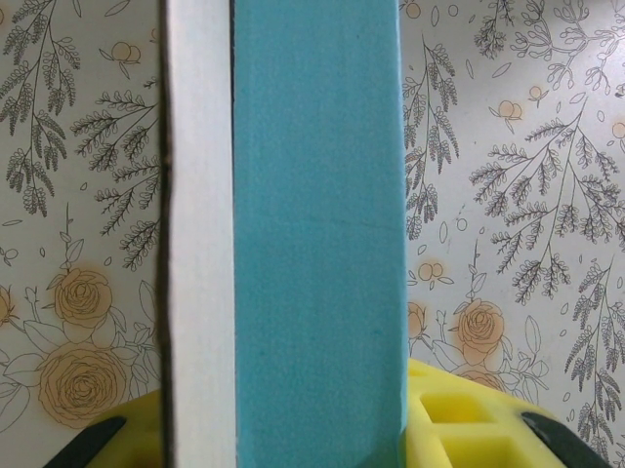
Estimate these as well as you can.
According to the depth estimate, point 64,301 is 17.8 cm from the camera.
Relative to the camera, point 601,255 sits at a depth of 21.1 cm.
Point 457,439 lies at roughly 5.8 cm from the camera.
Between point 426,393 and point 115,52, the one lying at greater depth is point 115,52.
